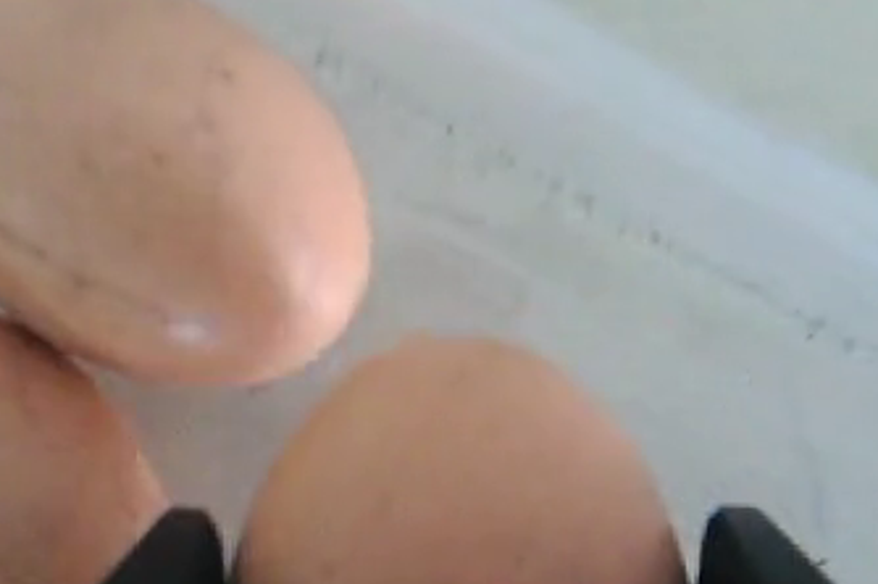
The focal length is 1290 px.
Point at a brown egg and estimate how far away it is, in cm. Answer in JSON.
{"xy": [124, 167], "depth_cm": 13.7}
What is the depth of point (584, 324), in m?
0.184
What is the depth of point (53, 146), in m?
0.137
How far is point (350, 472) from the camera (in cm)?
10.9
